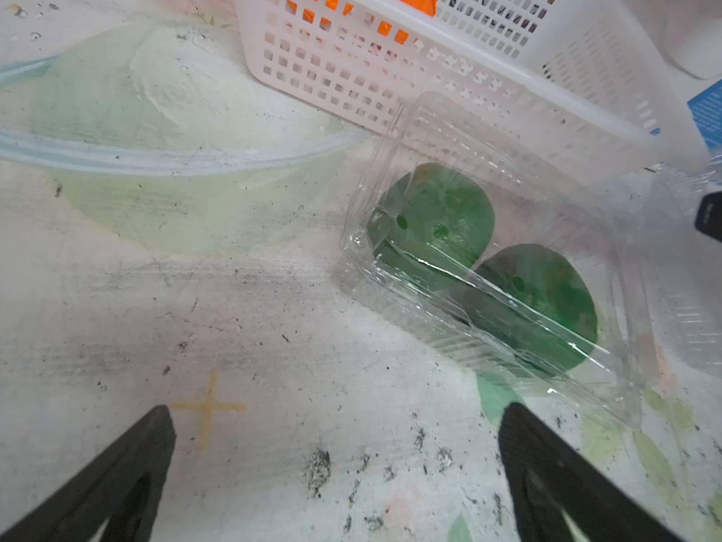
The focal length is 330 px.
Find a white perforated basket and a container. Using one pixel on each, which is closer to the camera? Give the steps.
White perforated basket: at (535, 48), depth ≈ 36.9 cm
Container: at (426, 207), depth ≈ 18.6 cm
Compare the depths: 18.6 < 36.9
Closer: container
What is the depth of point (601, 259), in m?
0.296
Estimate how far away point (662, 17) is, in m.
0.308
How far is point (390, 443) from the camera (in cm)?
17.1
